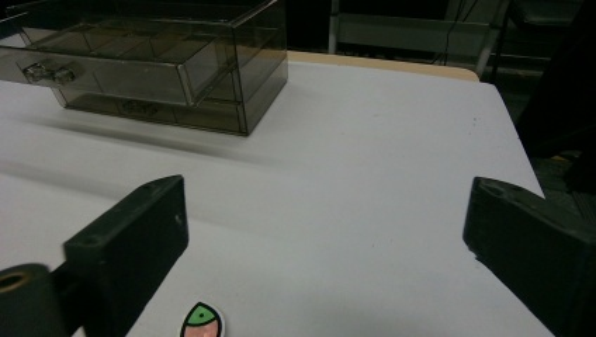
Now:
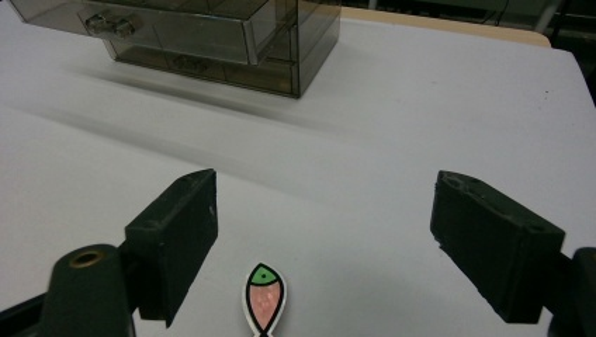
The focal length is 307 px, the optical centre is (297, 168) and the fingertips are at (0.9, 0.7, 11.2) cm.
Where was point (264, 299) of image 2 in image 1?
out of view
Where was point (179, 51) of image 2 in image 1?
[122, 95]
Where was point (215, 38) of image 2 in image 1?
[153, 82]
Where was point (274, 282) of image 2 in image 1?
[212, 322]
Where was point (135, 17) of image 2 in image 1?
[76, 65]
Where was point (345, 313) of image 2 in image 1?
out of view
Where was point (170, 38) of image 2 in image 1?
[111, 84]
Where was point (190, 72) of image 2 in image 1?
[140, 116]
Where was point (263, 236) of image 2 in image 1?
[204, 274]
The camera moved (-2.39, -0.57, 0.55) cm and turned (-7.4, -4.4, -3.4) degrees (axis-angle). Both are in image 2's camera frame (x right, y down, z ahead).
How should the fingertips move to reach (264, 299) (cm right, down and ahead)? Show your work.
Match in image 1: out of view, so can't triangulate
Estimated depth ≈ 16.3 cm
Right of the camera = (x - centre x) × depth / focal length = (264 - 297) × 16.3 / 307 = -1.8 cm
Down from the camera = (y - centre y) × depth / focal length = (299 - 168) × 16.3 / 307 = 7.0 cm
From the fingertips = (right, down, depth) - fingertips = (-1.8, 7.0, 16.3) - (0.9, 0.7, 11.2) = (-2.7, 6.3, 5.1) cm
Between the fingers? no
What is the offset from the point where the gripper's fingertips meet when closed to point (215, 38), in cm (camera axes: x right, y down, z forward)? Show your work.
Match in image 1: (153, 82)
Lens distortion: small
With the camera's turn undone = (153, 82) rotated by (7.4, 4.4, 3.4) degrees = (181, 33)
Parallax in x = 181 - 215 = -34 px
Pixels from centre = 181 - 297 = -116 px
Depth = (focal length × move right - pixels from centre × move ahead) / parallax = (307 × (-2.39) - (-116) × 0.55) / (-34) = (-733.73 - (-63.8)) / (-34) = -669.93 / (-34) = 19.7 cm
Right of the camera = (x - centre x) × depth / focal length = (215 - 297) × 19.7 / 307 = -5.3 cm
Down from the camera = (y - centre y) × depth / focal length = (38 - 168) × 19.7 / 307 = -8.3 cm
From the fingertips = (right, down, depth) - fingertips = (-5.3, -8.3, 19.7) - (0.9, 0.7, 11.2) = (-6.2, -9.0, 8.5) cm
Between the fingers? no
